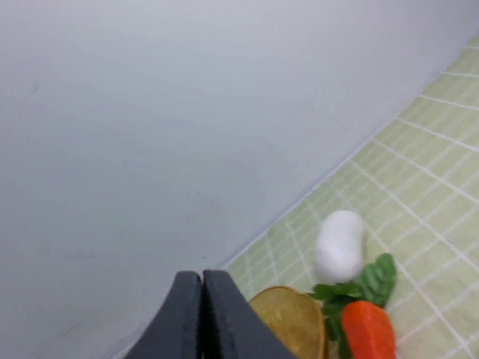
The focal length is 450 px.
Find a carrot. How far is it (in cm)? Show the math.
Pixel: (367, 331)
Opposite edges: (344, 329), (392, 329)
Apparent size = 392 - 344 = 48 px
Physical size ≈ 4.2 cm
Depth = focal length × physical size / apparent size = 450 × 4.2 / 48 = 39.4 cm
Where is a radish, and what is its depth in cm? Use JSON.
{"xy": [339, 247], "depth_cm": 51.6}
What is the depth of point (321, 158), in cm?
74.6
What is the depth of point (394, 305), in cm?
46.9
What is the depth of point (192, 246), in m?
0.773
